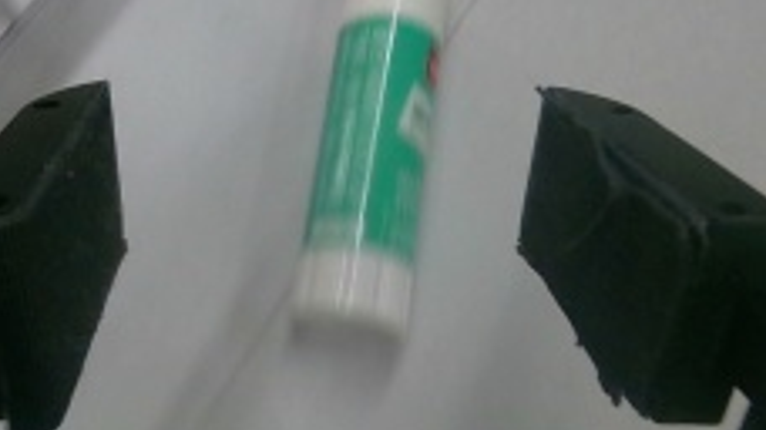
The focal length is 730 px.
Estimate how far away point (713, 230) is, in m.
0.076
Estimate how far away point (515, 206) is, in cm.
18.0
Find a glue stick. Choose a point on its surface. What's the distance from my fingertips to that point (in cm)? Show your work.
Where the fingertips would meet: at (307, 177), depth ≈ 10.8 cm
Glue stick: at (371, 125), depth ≈ 15.8 cm
Forward = object depth - fingertip depth = 15.8 - 10.8 = 5.0 cm
Right of the fingertips ≈ 1.6 cm
Down from the fingertips ≈ -1.3 cm
Straight-line distance = sqrt(forward^2 + right^2 + down^2) = sqrt(5.0^2 + 1.6^2 + (-1.3)^2) = 5.4 cm
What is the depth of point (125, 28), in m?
0.193
